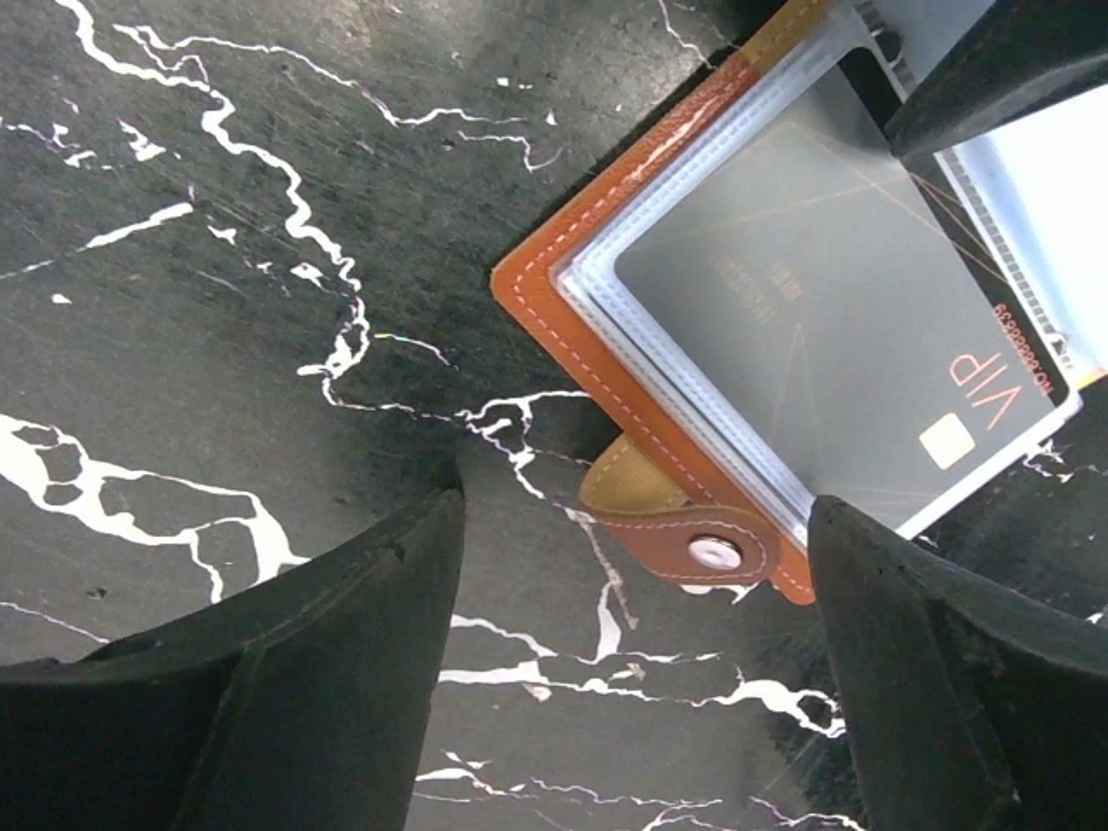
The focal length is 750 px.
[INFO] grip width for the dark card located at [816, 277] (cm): 5.3
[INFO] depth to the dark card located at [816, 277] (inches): 5.2
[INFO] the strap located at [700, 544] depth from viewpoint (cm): 12.6
